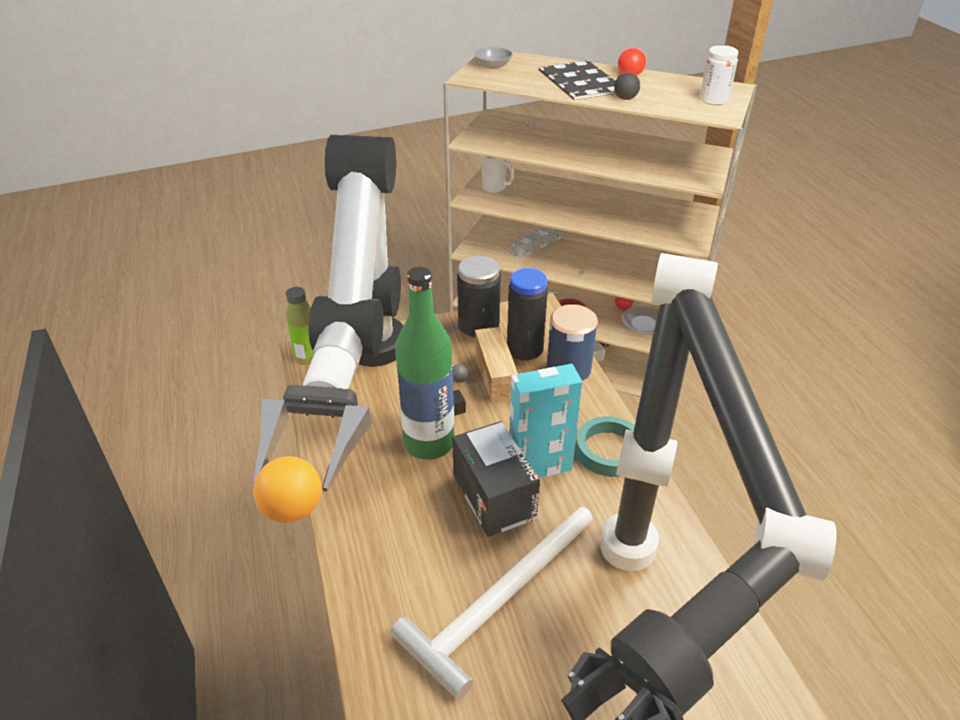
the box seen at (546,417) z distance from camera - 3.4 feet
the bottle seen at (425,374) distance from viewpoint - 3.3 feet
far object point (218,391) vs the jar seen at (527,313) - Point (218,391)
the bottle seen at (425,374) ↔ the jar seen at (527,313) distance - 0.9 feet
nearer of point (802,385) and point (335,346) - Point (335,346)
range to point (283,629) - 6.1 feet
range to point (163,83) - 11.4 feet
